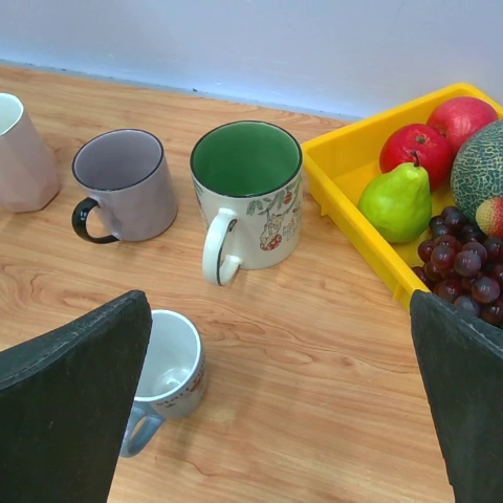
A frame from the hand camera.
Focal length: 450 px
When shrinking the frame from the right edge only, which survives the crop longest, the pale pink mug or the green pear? The pale pink mug.
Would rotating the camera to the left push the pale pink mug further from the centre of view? No.
